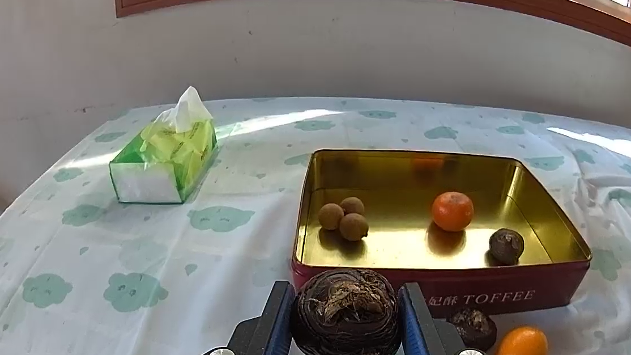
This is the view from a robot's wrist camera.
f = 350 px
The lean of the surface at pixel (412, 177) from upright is 0 degrees.
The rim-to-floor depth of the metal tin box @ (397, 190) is 0.05 meters.
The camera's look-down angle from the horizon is 30 degrees.
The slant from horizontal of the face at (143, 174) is 82 degrees.
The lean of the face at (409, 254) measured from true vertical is 90 degrees.
